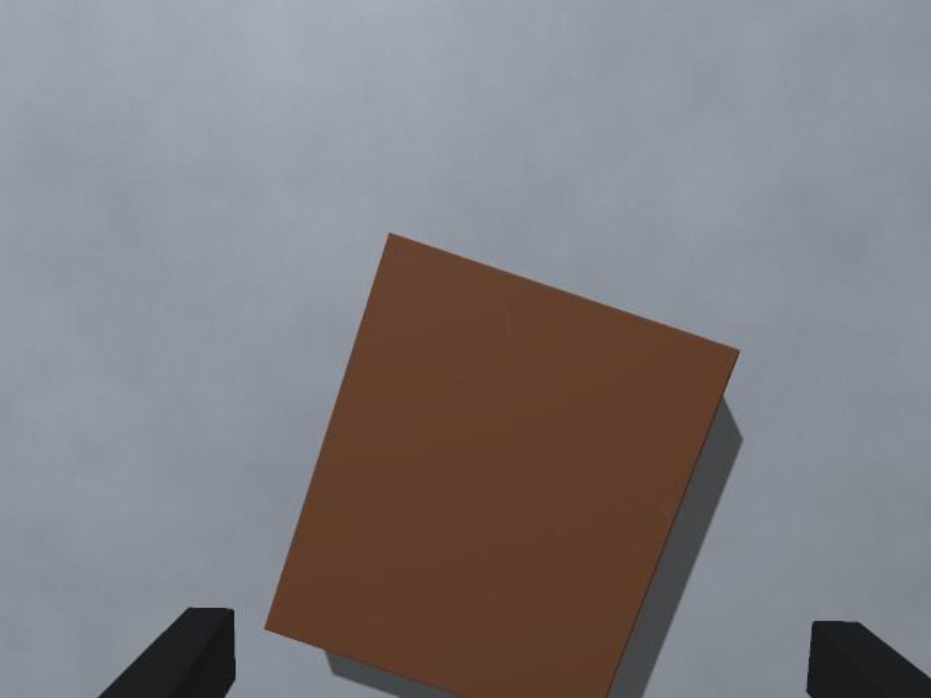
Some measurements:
Input: Is the target, the point at (714, 639), left or right of where the fingers are? Tell me briefly.
Output: Right, I think.
Input: How far does the TCP still need to travel forward to reach the level of the box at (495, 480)? Tell me briefly.
Output: About 0.061m, forward only.
Input: gripper has to go right for the point at (332, 633)? Return a boolean.
Output: false
Input: Still short of the point at (176, 546) after the jaws advance 0.2m straight ahead? Return a boolean.
Output: false
Input: remaining fingertip advance to the point at (714, 639)? Tell me briefly.
Output: Something like 0.089m.
Input: Estimate how much forward motion is left before the fingertips draw level with the point at (332, 633). Tell me briefly.
Output: About 0.062m.
